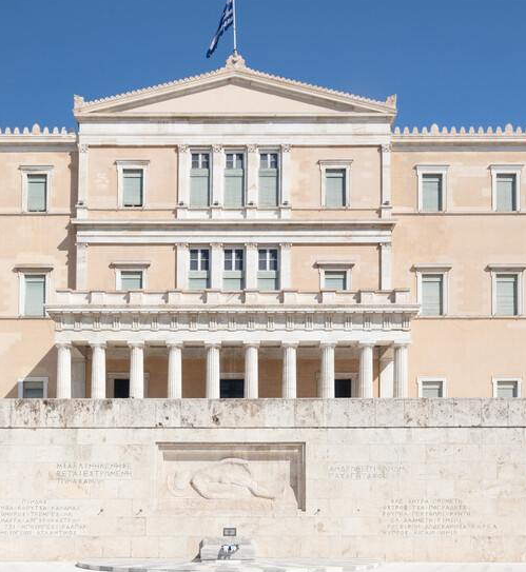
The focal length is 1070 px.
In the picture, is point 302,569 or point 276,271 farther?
point 276,271

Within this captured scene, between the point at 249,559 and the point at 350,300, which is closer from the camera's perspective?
the point at 249,559

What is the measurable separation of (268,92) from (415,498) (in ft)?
96.2

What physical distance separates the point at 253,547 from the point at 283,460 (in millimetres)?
2455

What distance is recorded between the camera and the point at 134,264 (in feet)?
160

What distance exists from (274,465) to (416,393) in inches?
957

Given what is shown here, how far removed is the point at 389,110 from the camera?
49875 millimetres

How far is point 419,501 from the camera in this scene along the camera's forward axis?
79.7 feet

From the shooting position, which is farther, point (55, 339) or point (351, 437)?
point (55, 339)

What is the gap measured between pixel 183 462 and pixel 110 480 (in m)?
1.74

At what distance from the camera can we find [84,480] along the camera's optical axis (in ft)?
79.4

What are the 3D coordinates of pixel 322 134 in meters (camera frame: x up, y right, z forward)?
(7.05, 2.74, 50.08)

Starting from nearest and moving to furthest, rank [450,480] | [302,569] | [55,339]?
[302,569] → [450,480] → [55,339]

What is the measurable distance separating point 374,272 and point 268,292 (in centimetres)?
618

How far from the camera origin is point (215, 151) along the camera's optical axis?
49608 mm

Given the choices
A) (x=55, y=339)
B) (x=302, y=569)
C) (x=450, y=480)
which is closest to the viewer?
(x=302, y=569)

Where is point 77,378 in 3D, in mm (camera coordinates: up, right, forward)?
(-4007, -8017, 46060)

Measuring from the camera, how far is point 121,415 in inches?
965

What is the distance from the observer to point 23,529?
78.6 ft

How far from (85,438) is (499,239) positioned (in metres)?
30.3

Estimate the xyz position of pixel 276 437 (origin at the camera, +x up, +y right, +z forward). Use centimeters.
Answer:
(-349, 32, 2462)

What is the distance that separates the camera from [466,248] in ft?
164

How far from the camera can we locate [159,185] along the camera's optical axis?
49594mm
